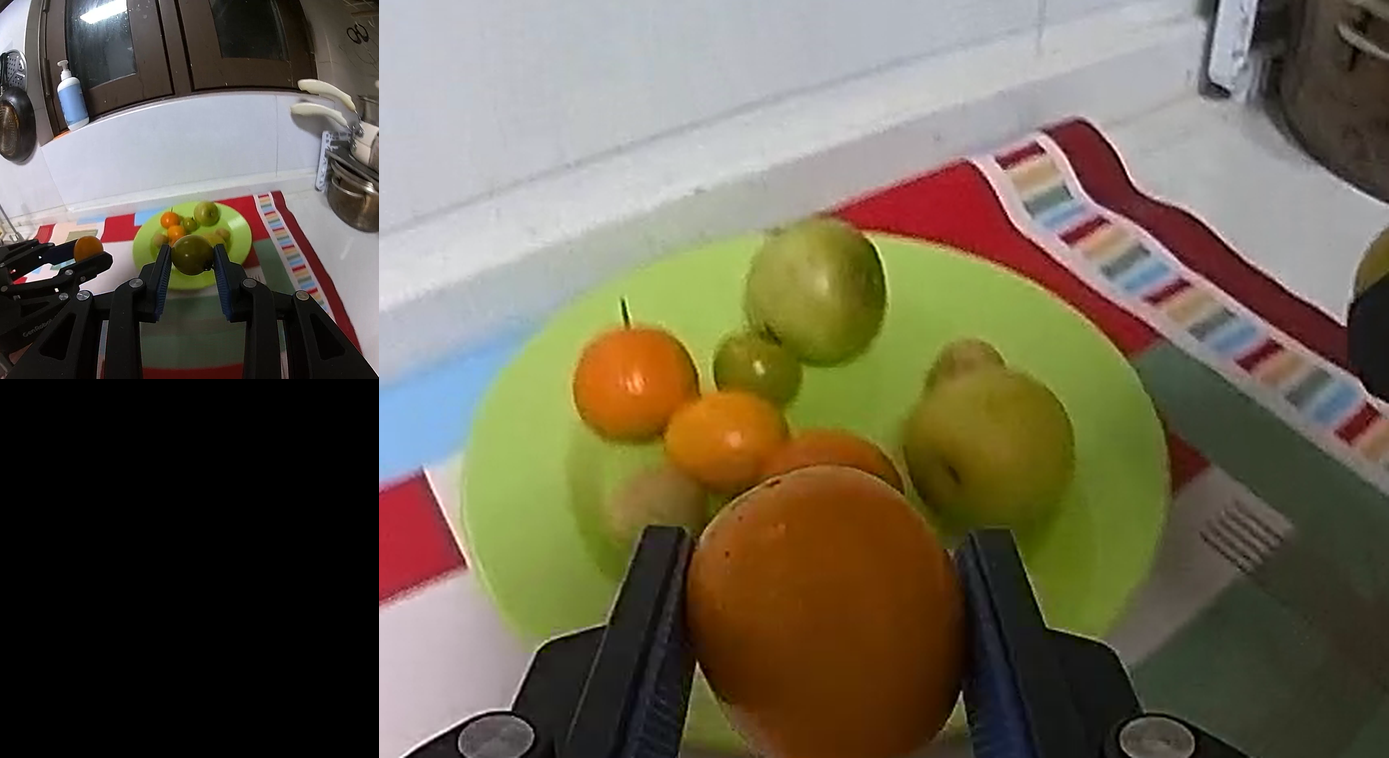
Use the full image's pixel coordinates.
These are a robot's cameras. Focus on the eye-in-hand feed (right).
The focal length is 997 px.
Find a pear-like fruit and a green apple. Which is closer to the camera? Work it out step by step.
Pear-like fruit: pixel (987, 447), depth ~ 26.7 cm
Green apple: pixel (816, 287), depth ~ 33.1 cm
Depths: 26.7 < 33.1
Answer: pear-like fruit
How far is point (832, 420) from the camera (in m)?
0.33
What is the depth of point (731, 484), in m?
0.29
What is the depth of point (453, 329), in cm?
34.5
